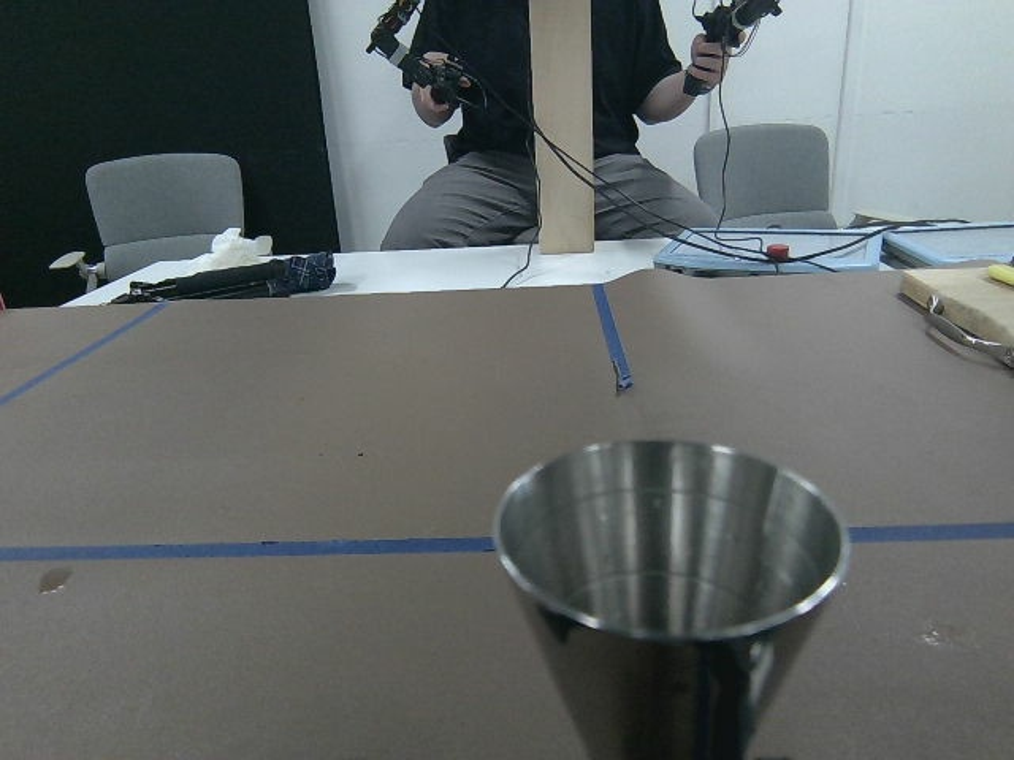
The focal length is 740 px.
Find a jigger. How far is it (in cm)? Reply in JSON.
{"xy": [674, 566], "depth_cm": 12.6}
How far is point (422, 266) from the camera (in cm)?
122.5
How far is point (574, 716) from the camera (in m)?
0.11
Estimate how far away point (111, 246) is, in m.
2.21
